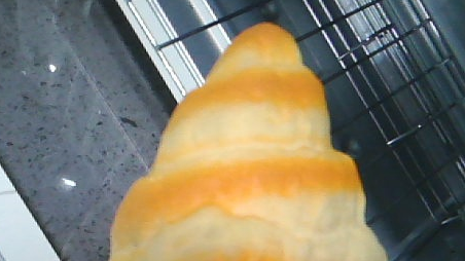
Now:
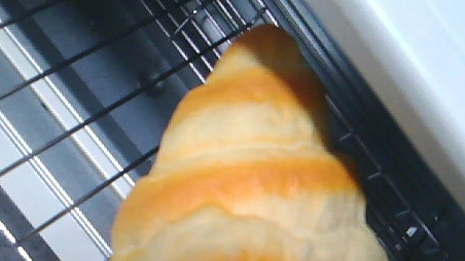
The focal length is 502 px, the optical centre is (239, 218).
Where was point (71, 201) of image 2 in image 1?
hidden
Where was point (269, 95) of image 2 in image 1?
moved
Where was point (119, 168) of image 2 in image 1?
hidden
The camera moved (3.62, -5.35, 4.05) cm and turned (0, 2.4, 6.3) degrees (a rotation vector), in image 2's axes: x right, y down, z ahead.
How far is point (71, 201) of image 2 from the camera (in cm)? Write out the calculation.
Same point in image 1: hidden, so can't triangulate
Depth by eye ≈ 21.6 cm
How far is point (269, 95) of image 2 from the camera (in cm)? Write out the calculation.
Same point in image 1: it moved, so can't triangulate
Depth by eye ≈ 12.2 cm
